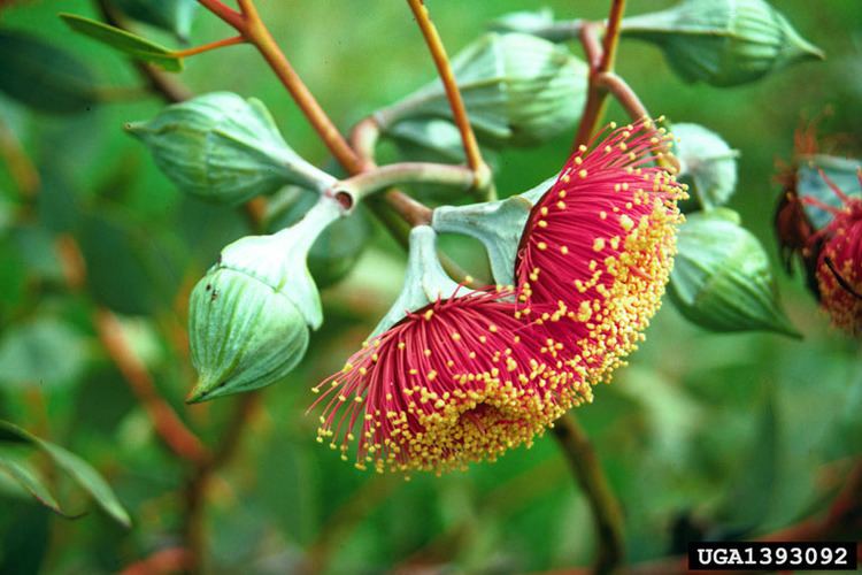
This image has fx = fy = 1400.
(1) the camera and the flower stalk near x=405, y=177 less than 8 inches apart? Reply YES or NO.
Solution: NO
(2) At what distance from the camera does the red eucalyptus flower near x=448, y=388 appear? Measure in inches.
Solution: approx. 11.2 inches
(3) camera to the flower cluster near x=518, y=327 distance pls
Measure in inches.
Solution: approx. 11.2 inches
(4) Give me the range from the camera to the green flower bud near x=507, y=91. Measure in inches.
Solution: approx. 12.2 inches
